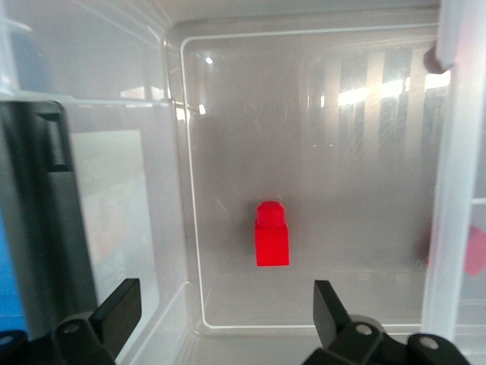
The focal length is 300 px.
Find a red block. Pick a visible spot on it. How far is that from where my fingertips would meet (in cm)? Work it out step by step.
Where the fingertips would meet: pixel (226, 297), depth: about 16.4 cm
Red block: pixel (272, 236), depth: about 26.6 cm
Ahead = object depth - fingertip depth = 26.6 - 16.4 = 10.2 cm
Right of the fingertips: about 3.5 cm
Down from the fingertips: about -1.6 cm
Total distance = sqrt(ahead^2 + right^2 + down^2) = sqrt(10.2^2 + 3.5^2 + (-1.6)^2) = 10.9 cm
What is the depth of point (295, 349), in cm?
32.6
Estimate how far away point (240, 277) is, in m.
0.318
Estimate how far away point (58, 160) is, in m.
0.129
